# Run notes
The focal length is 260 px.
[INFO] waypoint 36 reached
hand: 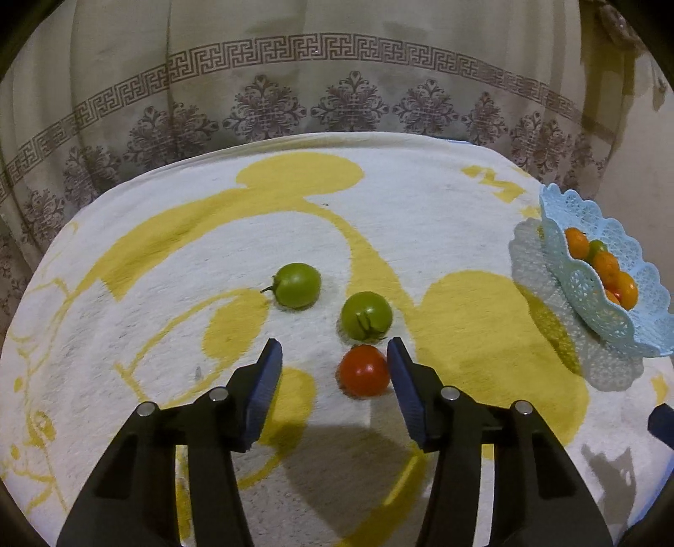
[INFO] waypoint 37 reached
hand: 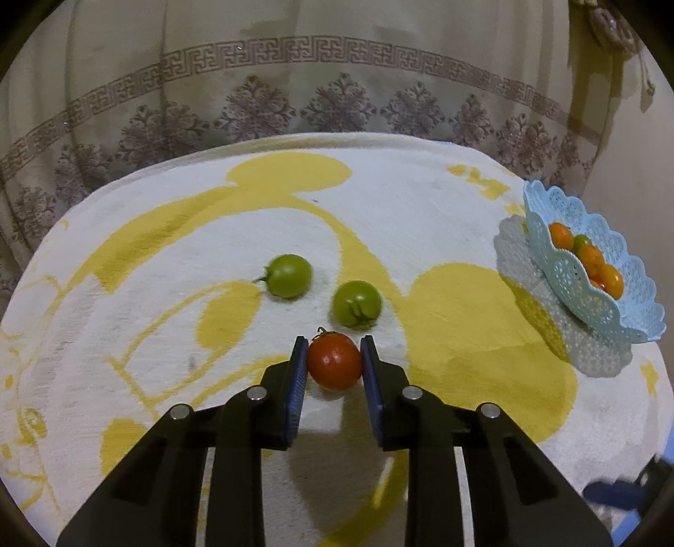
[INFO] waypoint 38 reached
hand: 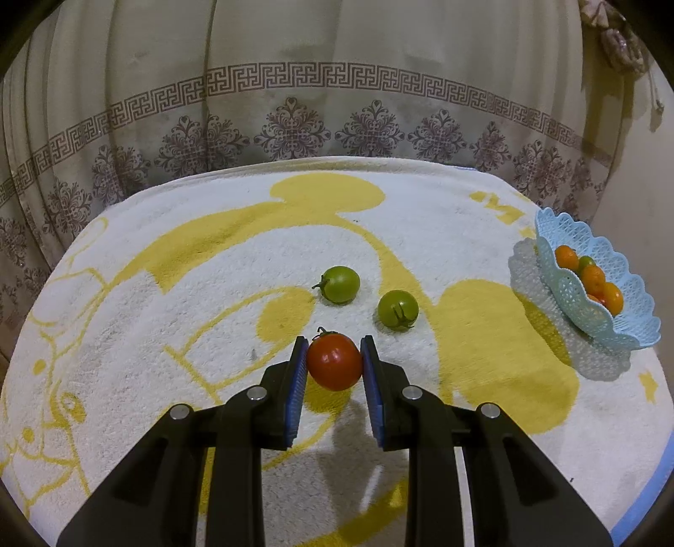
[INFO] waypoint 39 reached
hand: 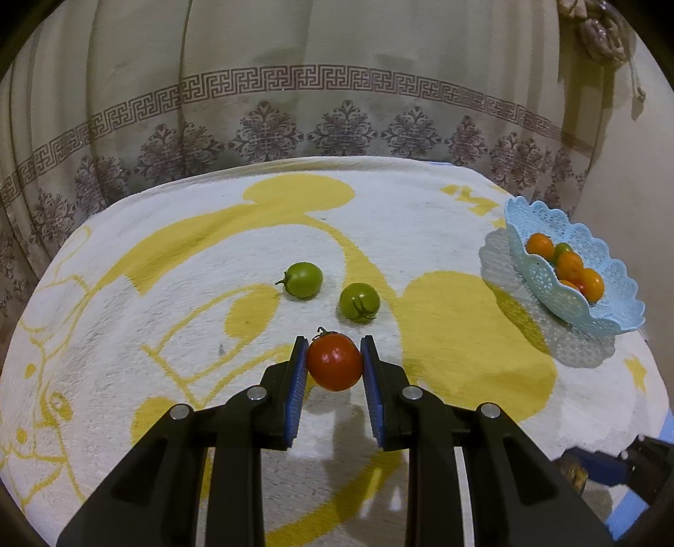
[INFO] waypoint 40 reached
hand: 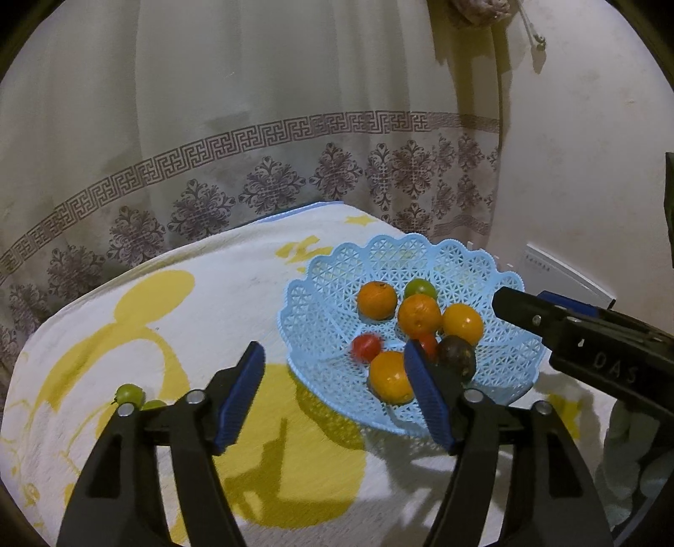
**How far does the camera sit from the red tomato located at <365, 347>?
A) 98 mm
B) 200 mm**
B

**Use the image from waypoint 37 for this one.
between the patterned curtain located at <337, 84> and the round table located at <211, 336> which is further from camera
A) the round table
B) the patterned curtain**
B

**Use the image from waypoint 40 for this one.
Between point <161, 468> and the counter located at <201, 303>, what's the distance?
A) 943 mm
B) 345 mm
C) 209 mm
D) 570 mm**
C

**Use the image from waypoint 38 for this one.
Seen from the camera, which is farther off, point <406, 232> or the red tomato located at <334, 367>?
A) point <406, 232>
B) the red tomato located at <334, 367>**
A

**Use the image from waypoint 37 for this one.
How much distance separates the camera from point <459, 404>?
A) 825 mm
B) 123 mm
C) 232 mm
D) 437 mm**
B

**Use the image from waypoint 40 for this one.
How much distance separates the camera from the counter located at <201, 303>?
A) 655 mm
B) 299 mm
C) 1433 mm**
B

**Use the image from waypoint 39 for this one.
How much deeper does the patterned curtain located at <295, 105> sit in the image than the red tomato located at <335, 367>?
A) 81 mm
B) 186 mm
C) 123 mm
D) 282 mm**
D

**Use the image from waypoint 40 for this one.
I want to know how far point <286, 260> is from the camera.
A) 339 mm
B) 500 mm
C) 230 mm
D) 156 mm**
A

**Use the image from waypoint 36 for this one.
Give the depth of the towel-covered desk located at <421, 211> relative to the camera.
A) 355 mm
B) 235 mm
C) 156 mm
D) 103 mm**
B

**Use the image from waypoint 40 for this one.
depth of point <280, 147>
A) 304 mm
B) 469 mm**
B

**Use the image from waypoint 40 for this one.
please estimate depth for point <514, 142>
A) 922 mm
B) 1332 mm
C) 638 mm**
C

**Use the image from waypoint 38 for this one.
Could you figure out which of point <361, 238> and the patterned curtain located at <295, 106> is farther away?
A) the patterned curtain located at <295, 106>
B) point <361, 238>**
A

